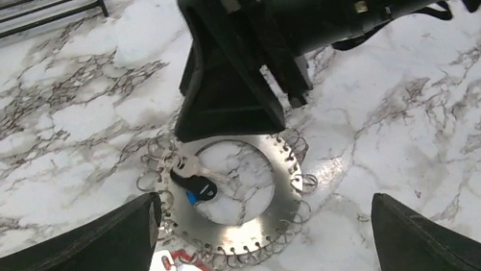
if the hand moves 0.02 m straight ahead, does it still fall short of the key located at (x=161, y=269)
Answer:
yes
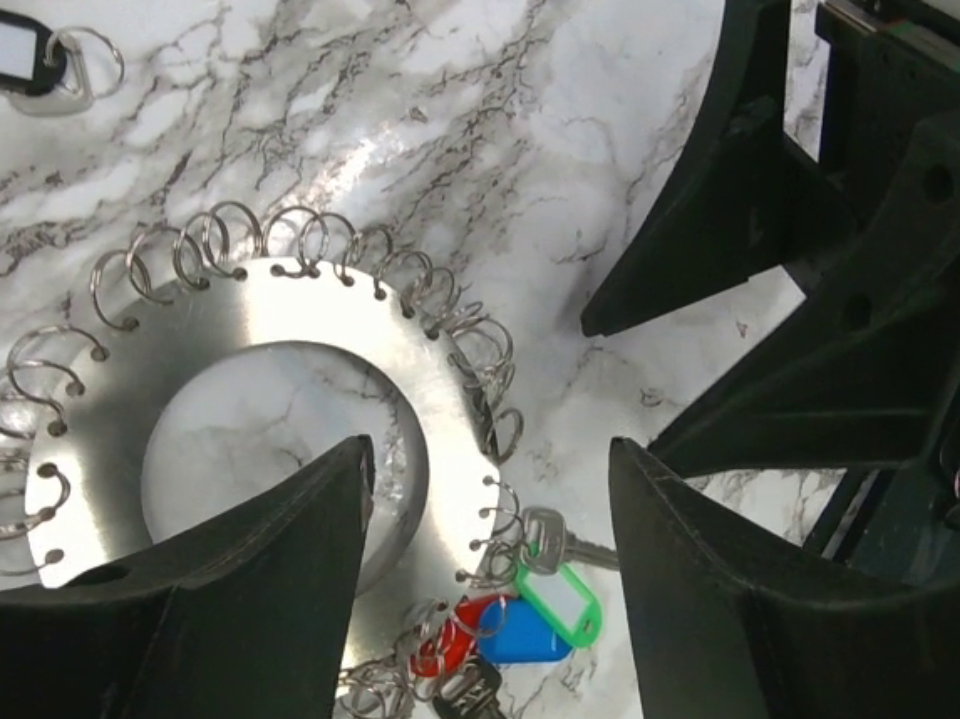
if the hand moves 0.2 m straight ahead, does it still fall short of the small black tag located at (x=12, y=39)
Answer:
no
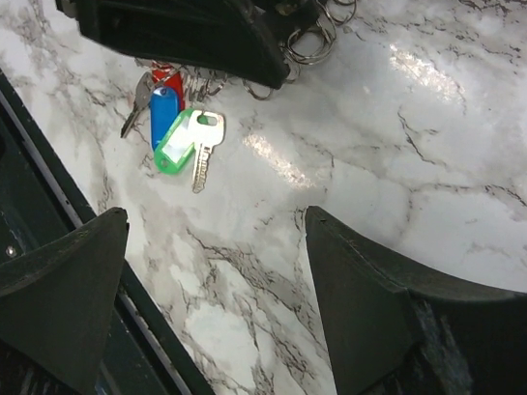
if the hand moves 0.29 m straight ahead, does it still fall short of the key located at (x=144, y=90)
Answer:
no
